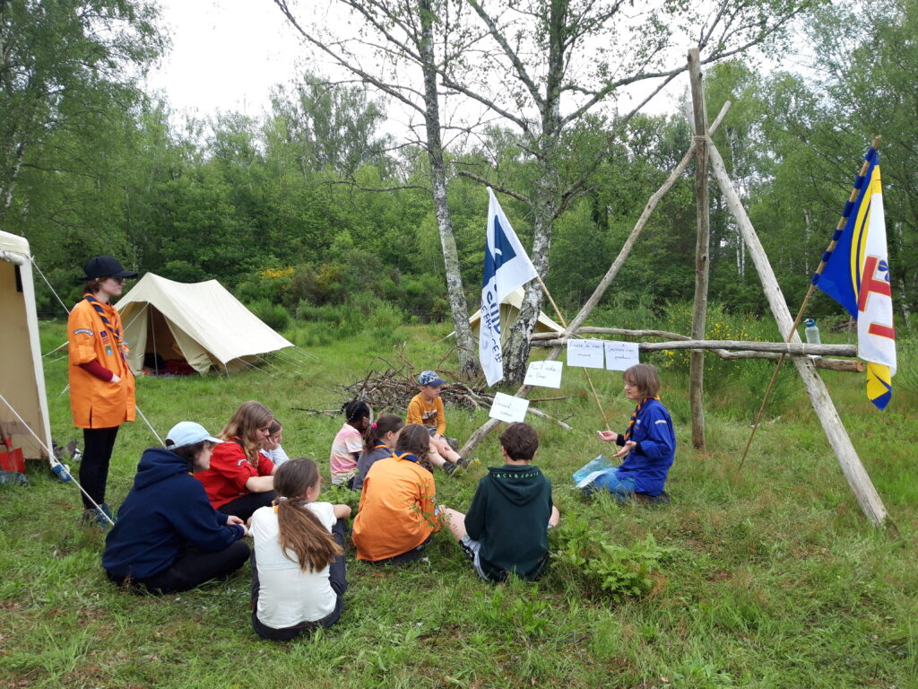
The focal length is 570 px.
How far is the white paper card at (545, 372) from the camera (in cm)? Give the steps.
Endpoints: (525, 375), (562, 375)
Physical size ≈ 30.9 cm
Apparent size = 562 - 525 = 37 px
Depth = focal length * physical size / apparent size = 570 * 30.9 / 37 = 476.0 cm
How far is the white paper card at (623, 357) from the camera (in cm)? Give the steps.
Endpoints: (605, 355), (639, 355)
Physical size ≈ 28.2 cm
Apparent size = 639 - 605 = 34 px
Depth = focal length * physical size / apparent size = 570 * 28.2 / 34 = 472.8 cm
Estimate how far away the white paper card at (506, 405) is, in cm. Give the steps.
Endpoints: (491, 404), (526, 414)
Physical size ≈ 29.8 cm
Apparent size = sqrt((526 - 491)^2 + (414 - 404)^2) = 36 px
Depth = focal length * physical size / apparent size = 570 * 29.8 / 36 = 471.8 cm
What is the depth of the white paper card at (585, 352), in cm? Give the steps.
Endpoints: (566, 354), (604, 354)
Physical size ≈ 32.4 cm
Apparent size = 604 - 566 = 38 px
Depth = focal length * physical size / apparent size = 570 * 32.4 / 38 = 486.0 cm
